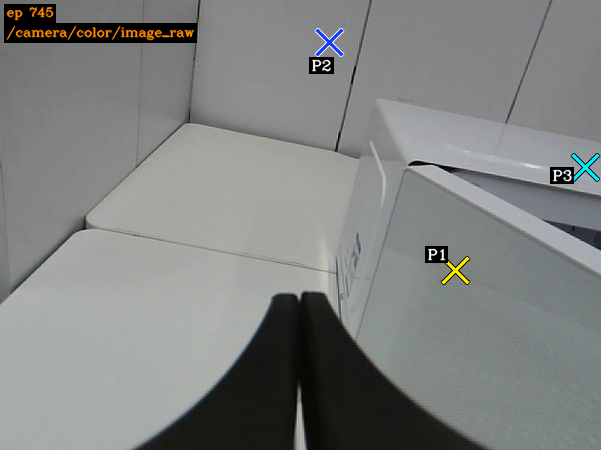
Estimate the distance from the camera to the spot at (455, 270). 30.6 cm
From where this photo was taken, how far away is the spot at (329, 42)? 82.3 cm
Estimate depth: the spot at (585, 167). 39.6 cm
